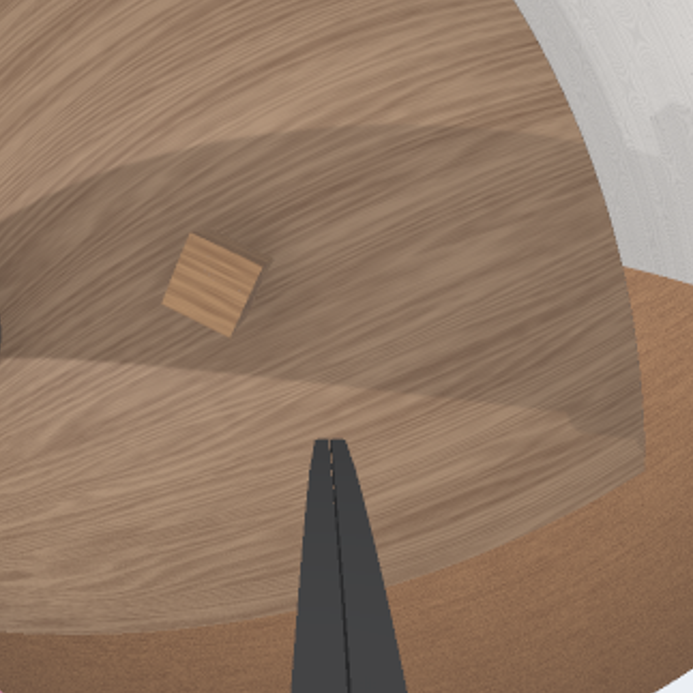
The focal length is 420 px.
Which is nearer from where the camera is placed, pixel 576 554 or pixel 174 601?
pixel 174 601

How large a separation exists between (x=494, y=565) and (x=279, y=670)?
1133 millimetres

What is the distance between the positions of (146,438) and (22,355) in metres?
0.103

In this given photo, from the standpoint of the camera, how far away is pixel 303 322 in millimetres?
214

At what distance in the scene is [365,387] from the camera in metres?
0.226

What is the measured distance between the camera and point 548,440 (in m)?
0.242

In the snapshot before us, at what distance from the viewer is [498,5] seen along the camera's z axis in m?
0.165

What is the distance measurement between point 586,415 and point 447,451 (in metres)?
0.097

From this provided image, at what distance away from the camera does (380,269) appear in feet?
0.680

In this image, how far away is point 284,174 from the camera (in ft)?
0.628

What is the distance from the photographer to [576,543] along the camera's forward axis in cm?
134.9

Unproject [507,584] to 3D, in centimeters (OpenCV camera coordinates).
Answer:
(66.1, 92.8, 139.4)

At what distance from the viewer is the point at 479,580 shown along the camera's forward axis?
1.374 meters

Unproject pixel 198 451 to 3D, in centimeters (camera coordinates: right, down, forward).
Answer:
(-8.8, 6.4, 23.6)

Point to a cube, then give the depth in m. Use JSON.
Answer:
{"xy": [215, 282], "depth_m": 0.171}

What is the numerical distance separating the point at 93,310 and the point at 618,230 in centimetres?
74.7

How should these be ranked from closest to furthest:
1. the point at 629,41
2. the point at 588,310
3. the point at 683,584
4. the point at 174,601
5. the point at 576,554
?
the point at 588,310
the point at 174,601
the point at 629,41
the point at 576,554
the point at 683,584

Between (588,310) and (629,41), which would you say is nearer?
(588,310)
